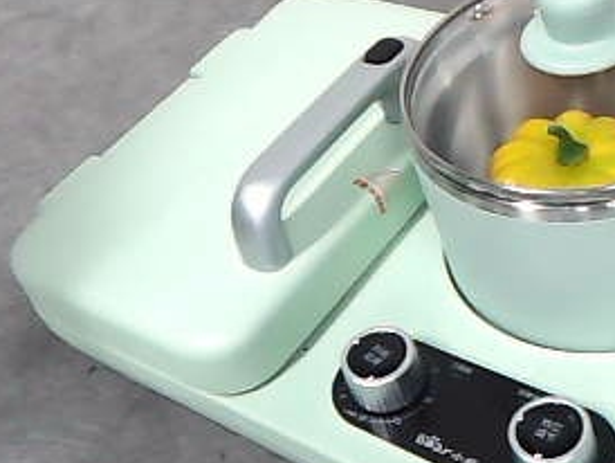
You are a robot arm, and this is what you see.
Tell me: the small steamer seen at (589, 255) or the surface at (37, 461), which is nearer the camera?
The small steamer seen at (589, 255), I think.
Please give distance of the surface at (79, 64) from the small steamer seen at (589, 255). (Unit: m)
Somewhere around 0.540 m.
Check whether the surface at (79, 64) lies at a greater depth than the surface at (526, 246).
Yes
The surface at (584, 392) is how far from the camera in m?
I'd estimate 0.406 m.
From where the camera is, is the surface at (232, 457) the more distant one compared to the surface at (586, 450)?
Yes
